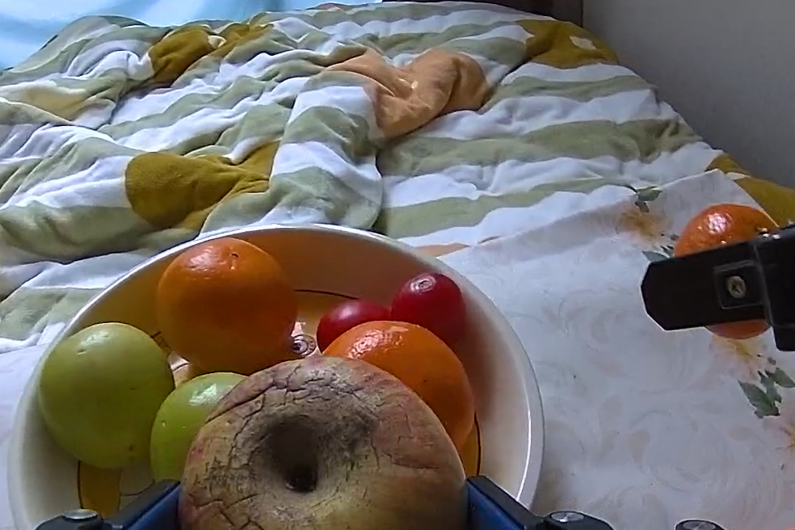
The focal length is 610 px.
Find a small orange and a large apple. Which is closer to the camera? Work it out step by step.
Small orange: at (223, 300), depth ≈ 22.8 cm
Large apple: at (321, 485), depth ≈ 12.0 cm
Compare the depths: 12.0 < 22.8
Answer: large apple
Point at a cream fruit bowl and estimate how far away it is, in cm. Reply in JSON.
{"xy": [330, 263], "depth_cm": 27.5}
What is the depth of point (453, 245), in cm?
54.3
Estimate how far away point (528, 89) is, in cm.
77.4
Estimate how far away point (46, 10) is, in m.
1.120
